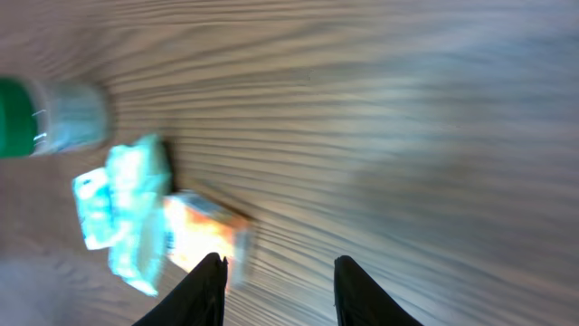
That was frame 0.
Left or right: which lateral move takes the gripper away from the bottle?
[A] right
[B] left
A
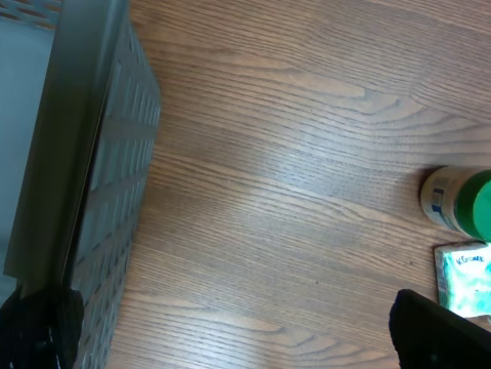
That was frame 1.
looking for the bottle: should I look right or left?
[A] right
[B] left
A
